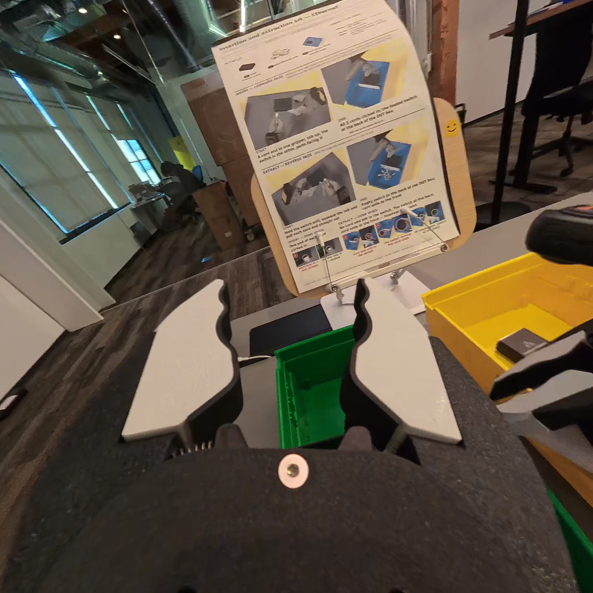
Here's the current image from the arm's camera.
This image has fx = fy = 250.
Question: What's the camera depth reading for pixel (138, 31)? I need it in meters.
Answer: 4.36 m

Question: Give the depth of the printed instruction sheet at (337, 144) relative to the camera. I need it in meters.
Answer: 0.38 m

Question: Of the two, pixel (130, 245) and pixel (67, 398), which one is farther back?
Answer: pixel (130, 245)

Question: Give me the range from the camera to pixel (187, 106). I need it in meters.
Answer: 4.82 m

Question: Tell me how far into the scene pixel (458, 302) sits, measured from the camera. I need it in meters.
Answer: 0.41 m

Question: For this image, determine the depth of pixel (228, 114). I need it in meters.
Answer: 2.48 m

